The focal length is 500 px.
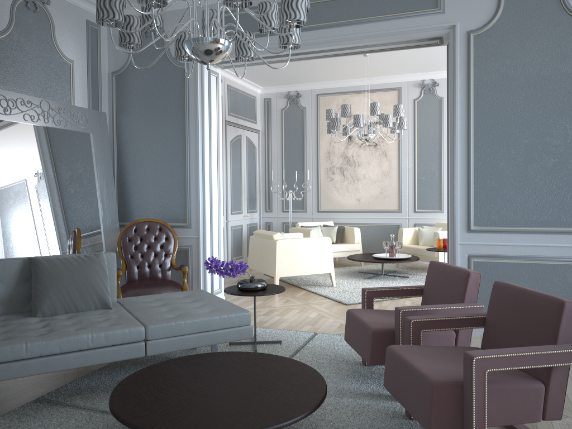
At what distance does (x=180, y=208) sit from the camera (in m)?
4.39

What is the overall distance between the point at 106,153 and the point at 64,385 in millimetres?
2339

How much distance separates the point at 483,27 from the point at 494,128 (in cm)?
72

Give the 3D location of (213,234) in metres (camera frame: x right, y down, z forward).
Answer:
(-0.65, 0.26, 4.44)

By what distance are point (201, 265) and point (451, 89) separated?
8.15 feet

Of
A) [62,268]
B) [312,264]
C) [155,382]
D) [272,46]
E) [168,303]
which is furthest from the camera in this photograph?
[312,264]

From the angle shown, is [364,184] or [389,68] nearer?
[389,68]

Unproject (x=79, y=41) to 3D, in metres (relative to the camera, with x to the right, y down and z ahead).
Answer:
(-1.78, -1.42, 4.28)

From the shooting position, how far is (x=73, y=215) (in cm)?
402

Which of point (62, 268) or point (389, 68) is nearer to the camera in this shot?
point (62, 268)

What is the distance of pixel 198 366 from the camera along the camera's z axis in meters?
2.29

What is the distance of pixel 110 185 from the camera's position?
14.6 feet

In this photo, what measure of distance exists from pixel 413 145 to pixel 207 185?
3.91 m

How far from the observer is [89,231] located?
13.7 feet

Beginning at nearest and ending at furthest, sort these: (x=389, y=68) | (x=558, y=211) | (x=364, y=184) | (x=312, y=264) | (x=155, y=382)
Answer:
(x=155, y=382) → (x=558, y=211) → (x=312, y=264) → (x=389, y=68) → (x=364, y=184)

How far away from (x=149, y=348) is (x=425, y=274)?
4401 millimetres

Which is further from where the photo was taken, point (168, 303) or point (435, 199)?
point (435, 199)

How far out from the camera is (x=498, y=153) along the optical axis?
3.49 m

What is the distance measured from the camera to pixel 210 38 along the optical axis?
225cm

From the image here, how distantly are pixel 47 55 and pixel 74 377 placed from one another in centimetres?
256

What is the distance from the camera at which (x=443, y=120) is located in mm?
7074

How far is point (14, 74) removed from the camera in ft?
12.0

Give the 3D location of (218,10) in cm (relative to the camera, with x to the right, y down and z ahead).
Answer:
(-32, -91, 231)
